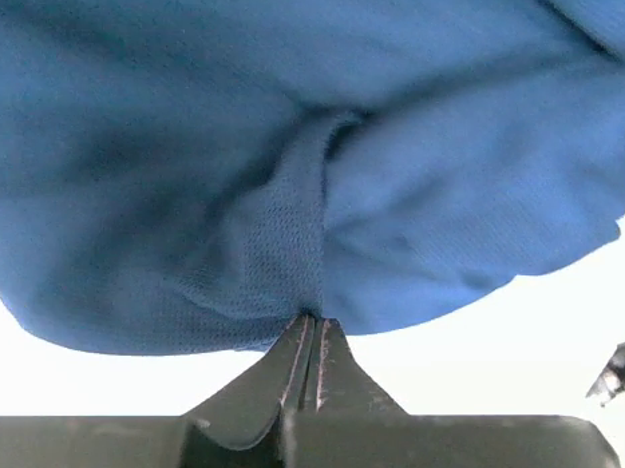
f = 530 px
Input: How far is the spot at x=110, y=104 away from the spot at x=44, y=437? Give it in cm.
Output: 14.1 centimetres
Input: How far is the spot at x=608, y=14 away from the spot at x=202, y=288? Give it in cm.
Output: 15.0 centimetres
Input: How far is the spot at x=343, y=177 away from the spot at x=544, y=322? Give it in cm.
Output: 26.2 centimetres
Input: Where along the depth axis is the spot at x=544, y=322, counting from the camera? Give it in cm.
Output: 36.7 centimetres
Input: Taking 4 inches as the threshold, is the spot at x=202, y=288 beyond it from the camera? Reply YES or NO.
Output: YES
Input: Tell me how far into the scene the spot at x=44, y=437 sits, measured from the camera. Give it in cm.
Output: 3.3 centimetres
